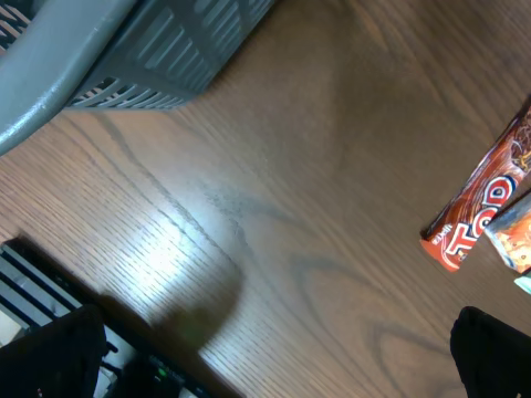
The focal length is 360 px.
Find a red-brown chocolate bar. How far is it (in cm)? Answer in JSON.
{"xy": [529, 138], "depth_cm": 33.6}
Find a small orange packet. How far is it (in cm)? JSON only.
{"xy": [529, 231], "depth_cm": 33.4}
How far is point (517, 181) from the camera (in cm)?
33.7
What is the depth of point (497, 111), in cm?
35.4
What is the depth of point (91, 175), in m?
0.36
